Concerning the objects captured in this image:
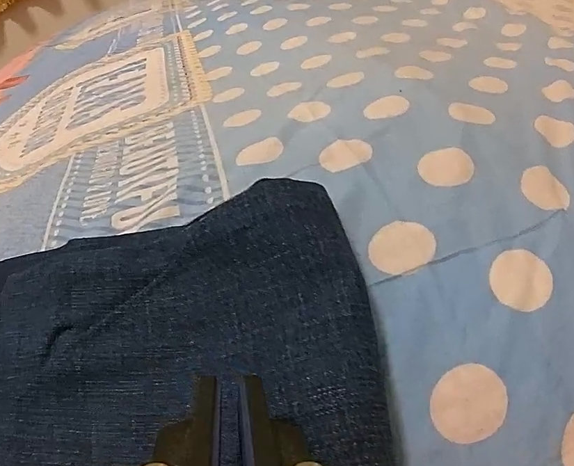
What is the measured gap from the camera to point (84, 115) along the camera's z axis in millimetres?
400

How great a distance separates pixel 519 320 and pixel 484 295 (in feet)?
0.054

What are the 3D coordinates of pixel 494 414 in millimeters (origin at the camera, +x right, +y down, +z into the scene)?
(68, 54, 115)

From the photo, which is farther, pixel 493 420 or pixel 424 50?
pixel 424 50

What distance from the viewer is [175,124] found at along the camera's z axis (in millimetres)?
310

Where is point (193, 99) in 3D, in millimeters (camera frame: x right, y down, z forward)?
(-75, -112, 338)

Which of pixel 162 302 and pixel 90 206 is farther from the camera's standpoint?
pixel 90 206

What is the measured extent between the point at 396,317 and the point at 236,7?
0.575 metres

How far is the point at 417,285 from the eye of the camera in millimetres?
155

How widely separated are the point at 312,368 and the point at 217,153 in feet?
0.526

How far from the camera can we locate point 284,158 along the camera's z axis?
233 millimetres

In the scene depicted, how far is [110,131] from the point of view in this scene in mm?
343

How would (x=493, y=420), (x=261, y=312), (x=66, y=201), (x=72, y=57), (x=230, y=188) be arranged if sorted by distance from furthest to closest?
1. (x=72, y=57)
2. (x=66, y=201)
3. (x=230, y=188)
4. (x=261, y=312)
5. (x=493, y=420)

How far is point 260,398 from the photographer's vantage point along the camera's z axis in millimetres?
103

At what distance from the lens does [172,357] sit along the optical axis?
152mm

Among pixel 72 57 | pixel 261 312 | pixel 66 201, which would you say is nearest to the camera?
pixel 261 312

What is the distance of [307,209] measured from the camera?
188mm

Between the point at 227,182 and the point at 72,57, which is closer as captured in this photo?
the point at 227,182

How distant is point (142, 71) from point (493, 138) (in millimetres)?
388

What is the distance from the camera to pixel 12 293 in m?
0.194

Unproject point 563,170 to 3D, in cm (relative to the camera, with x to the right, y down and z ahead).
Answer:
(13.8, -3.4, 17.8)

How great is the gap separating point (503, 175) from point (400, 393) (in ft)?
0.384

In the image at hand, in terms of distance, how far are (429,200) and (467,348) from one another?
0.072 meters
